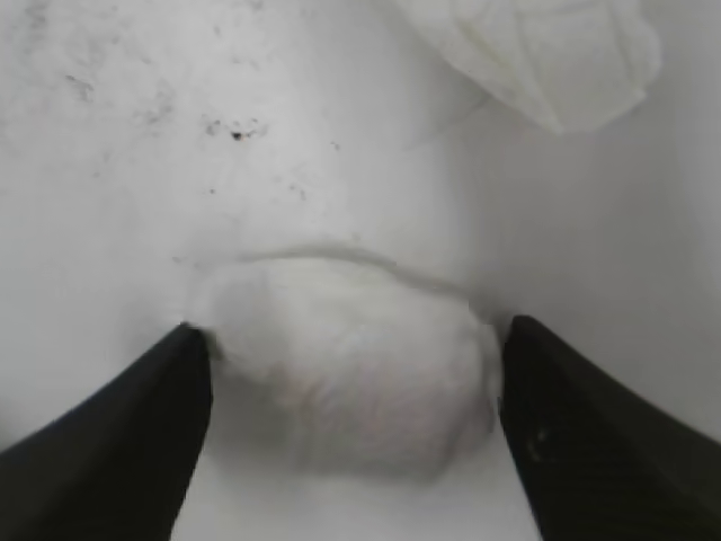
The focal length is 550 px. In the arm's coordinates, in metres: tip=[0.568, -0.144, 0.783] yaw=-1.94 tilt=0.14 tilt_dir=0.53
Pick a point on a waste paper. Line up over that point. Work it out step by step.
Waste paper: at (355, 365)
Spot straight below the gripper: (357, 366)
Gap right in the picture ~ 0.000 m
Gap up in the picture ~ 0.005 m
Picture right, in the arm's axes = (cos(yaw), sin(yaw)) = (cos(-1.94), sin(-1.94)) = (-0.361, -0.933)
Picture up, in the arm's axes = (-sin(yaw), cos(yaw)) = (0.933, -0.361)
Move = gap right * picture right + gap up * picture up = 0.000 * (-0.361, -0.933) + 0.005 * (0.933, -0.361) = (0.005, -0.002) m
Target = tip + move = (0.568, -0.144) + (0.005, -0.002) = (0.573, -0.146) m
Distance to move = sqrt(0.005**2 + (-0.002)**2) = 0.005 m
Lined up before the move (within 0.02 m)? 0.005 < 0.02, so yes
